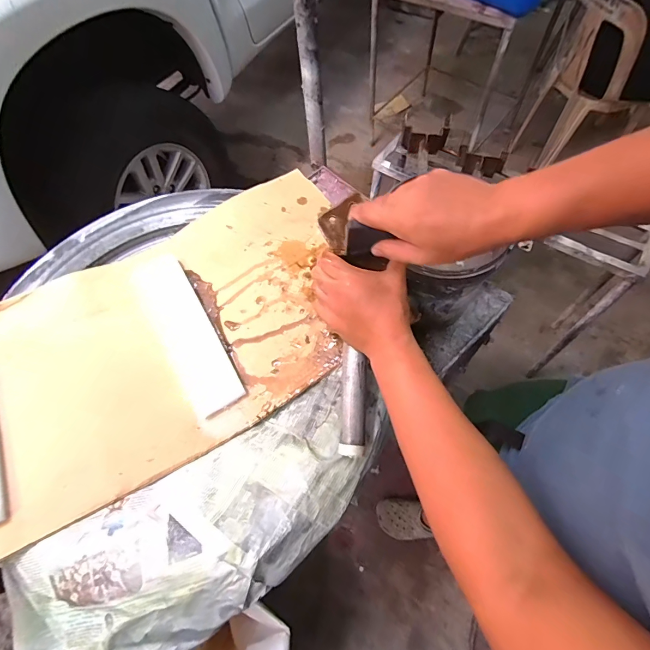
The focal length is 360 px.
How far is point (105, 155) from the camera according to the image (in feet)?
3.824

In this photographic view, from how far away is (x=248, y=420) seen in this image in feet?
1.650

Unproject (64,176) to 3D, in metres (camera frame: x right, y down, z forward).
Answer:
(-0.785, -0.446, 1.085)

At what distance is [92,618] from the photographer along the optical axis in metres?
0.403

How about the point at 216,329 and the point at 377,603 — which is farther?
the point at 377,603

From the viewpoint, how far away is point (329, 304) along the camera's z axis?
1.430 ft

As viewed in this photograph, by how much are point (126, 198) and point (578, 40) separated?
1.927 m

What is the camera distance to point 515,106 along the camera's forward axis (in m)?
2.093

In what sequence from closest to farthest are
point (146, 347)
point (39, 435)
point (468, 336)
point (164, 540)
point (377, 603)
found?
point (164, 540) < point (39, 435) < point (146, 347) < point (468, 336) < point (377, 603)

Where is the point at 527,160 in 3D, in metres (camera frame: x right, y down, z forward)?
(1.096, -0.895, 1.953)

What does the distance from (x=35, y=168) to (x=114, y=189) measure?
23.0cm

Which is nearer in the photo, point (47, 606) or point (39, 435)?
point (47, 606)

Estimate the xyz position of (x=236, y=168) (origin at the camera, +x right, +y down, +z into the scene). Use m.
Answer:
(-0.521, -0.928, 2.129)

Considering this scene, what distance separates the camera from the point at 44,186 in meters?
1.047

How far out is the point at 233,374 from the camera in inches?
21.16

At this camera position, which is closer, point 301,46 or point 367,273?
point 367,273

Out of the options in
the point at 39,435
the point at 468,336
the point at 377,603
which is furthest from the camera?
the point at 377,603

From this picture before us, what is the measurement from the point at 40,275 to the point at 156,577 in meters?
0.517

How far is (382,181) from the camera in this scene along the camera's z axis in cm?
122.9

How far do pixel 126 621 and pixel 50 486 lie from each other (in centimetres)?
18.2

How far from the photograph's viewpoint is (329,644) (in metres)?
1.117

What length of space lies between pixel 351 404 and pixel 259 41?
1.726 meters

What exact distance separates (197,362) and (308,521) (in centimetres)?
27.9
